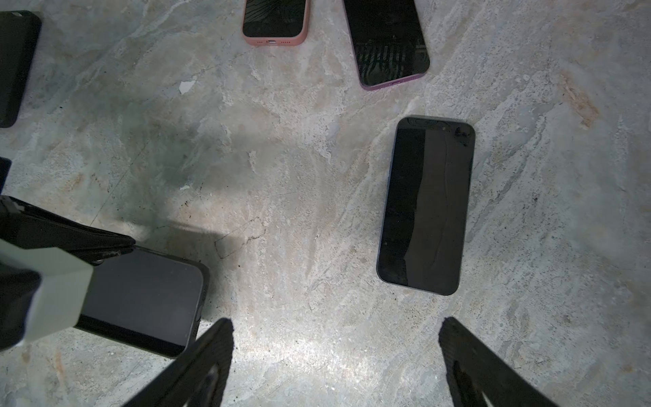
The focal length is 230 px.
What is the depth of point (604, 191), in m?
0.20
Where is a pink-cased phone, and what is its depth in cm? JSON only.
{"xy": [297, 40], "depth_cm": 25.0}
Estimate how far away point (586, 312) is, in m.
0.19
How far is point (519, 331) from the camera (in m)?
0.19
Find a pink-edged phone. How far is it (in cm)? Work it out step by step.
Location: (274, 21)
Edge pixels: (242, 22), (308, 22)
Size in the image = 308 - 242 = 66 px
True size ~ 7.5 cm
Depth = focal length * true size / size in the image = 230 * 7.5 / 66 = 26.1 cm
